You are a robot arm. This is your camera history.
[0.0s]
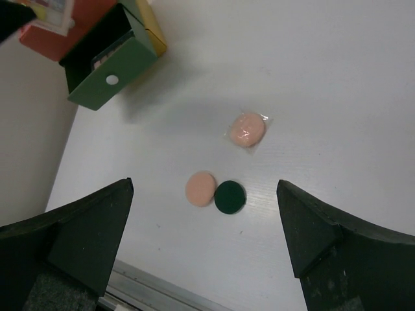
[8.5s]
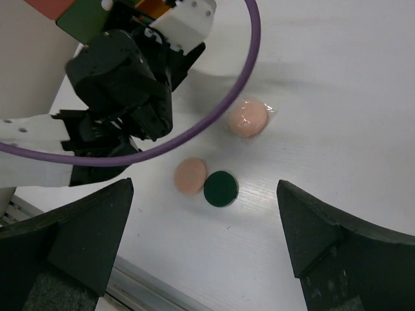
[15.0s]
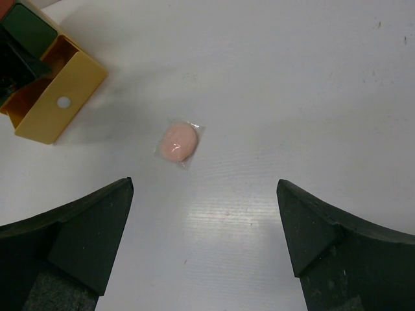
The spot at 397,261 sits 5 cm from the camera.
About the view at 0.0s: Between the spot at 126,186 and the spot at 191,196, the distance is 30 cm.
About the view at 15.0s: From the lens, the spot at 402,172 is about 26 cm away.
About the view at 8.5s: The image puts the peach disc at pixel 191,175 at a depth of 40 cm.
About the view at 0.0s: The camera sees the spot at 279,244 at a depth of 35 cm.
